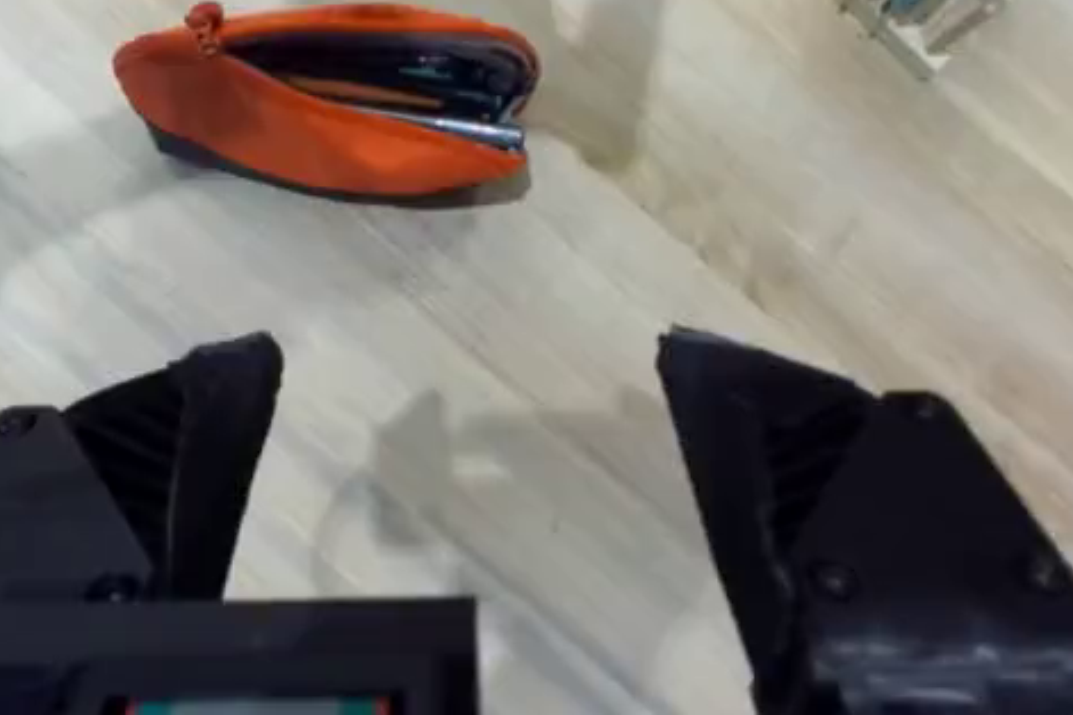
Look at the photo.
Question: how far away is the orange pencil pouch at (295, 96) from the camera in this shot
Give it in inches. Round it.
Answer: From the lens, the orange pencil pouch at (295, 96) is about 17 in away.

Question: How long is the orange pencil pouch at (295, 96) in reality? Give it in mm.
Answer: A ruler laid along the orange pencil pouch at (295, 96) would read about 220 mm.

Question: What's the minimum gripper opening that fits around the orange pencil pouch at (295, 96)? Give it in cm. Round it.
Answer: For the orange pencil pouch at (295, 96), the width is 10 cm.

